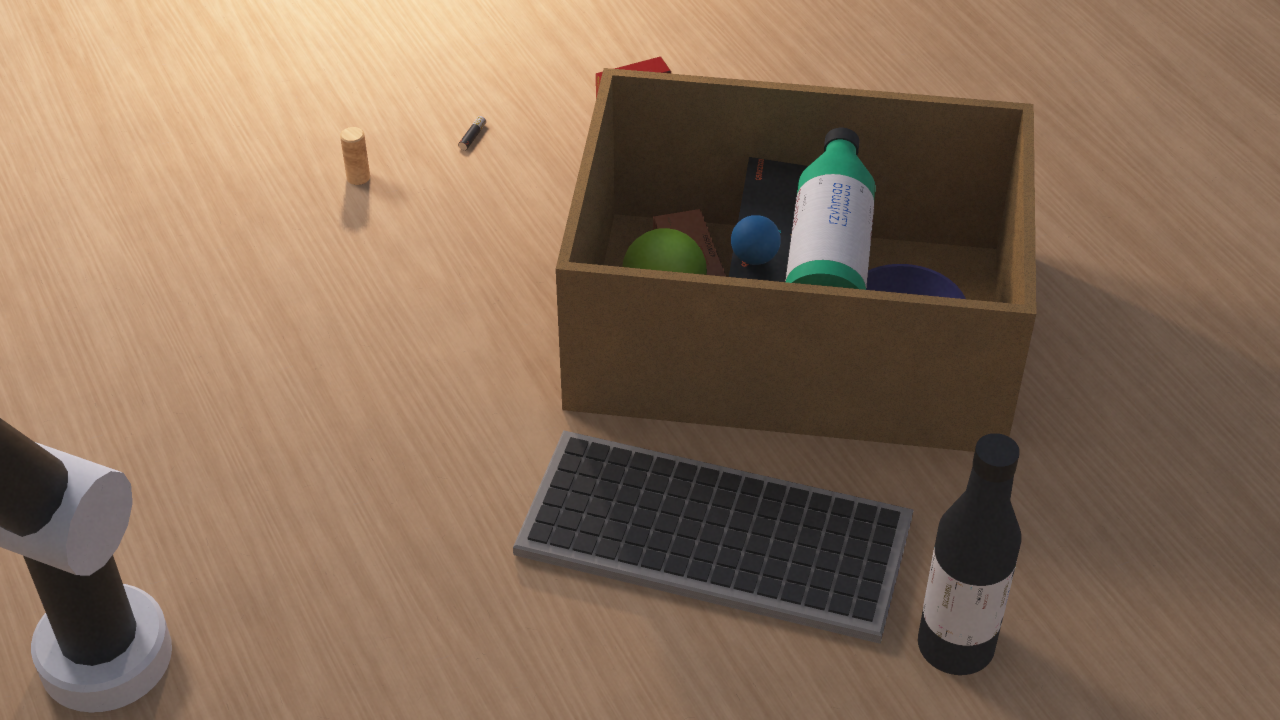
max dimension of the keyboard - 1.0 feet
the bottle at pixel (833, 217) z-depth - 5.0 feet
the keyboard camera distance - 4.9 feet
